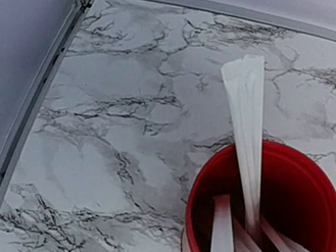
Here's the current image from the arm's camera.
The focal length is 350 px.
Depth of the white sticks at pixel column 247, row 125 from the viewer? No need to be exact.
21 centimeters
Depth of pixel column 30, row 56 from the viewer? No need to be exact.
47 centimeters
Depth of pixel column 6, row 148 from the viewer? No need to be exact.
45 centimeters
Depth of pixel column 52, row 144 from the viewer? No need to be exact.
40 centimeters
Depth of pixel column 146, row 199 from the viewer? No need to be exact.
37 centimeters
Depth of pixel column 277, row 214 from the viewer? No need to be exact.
29 centimeters
